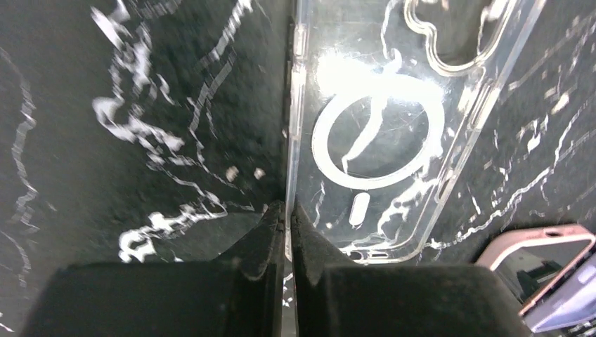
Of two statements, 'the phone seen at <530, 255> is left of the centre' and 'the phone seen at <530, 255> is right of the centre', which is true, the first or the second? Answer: the second
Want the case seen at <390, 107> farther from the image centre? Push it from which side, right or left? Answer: left
